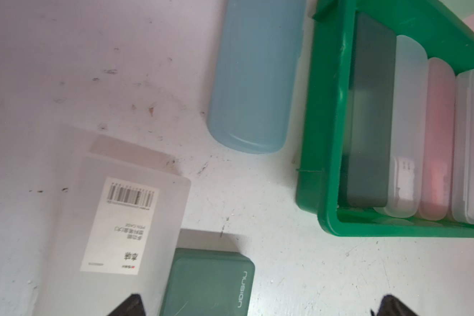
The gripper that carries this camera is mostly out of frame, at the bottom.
The arm's lateral step to align the jaws with the black-on-white barcode label is 0.09m left.
The fingertips would draw even with the black-on-white barcode label after a forward move of 0.06m.
